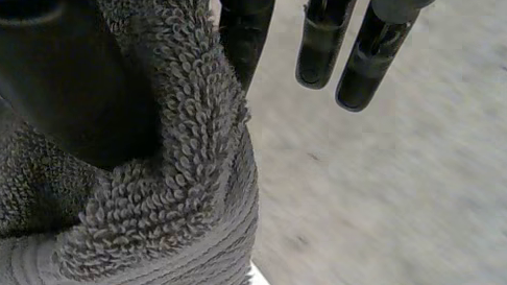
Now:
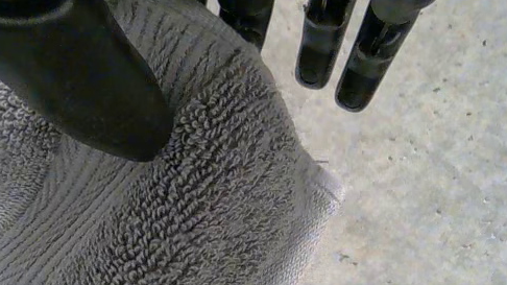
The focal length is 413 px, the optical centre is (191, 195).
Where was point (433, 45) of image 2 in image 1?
out of view
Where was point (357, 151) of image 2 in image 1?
[462, 221]
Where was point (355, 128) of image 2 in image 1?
[462, 192]
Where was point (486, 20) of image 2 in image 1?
out of view
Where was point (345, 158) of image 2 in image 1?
[445, 226]
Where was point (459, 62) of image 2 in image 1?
out of view
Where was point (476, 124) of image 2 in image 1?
out of view
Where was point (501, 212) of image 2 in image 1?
out of view
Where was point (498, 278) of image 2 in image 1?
out of view
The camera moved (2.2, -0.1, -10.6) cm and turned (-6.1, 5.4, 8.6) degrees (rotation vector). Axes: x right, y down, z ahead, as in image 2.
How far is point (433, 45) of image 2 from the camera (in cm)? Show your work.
Same point in image 1: out of view, so can't triangulate
Depth ≈ 55.3 cm
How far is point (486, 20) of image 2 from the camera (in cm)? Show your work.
Same point in image 1: out of view, so can't triangulate
Depth ≈ 52.4 cm
